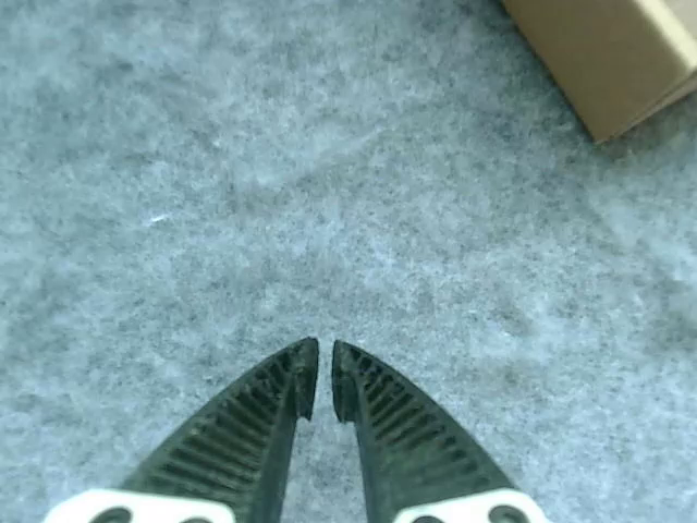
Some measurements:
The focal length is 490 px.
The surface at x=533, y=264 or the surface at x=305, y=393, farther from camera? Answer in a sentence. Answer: I think the surface at x=533, y=264.
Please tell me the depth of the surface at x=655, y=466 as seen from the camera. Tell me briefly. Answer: Close to 134 millimetres.
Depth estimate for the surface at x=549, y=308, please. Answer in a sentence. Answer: The depth is 140 millimetres.
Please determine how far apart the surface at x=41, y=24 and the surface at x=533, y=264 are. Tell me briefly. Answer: Close to 163 millimetres.
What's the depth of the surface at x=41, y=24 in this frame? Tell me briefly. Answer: 147 millimetres.
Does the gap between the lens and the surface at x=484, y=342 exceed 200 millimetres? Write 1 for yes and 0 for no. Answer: 0
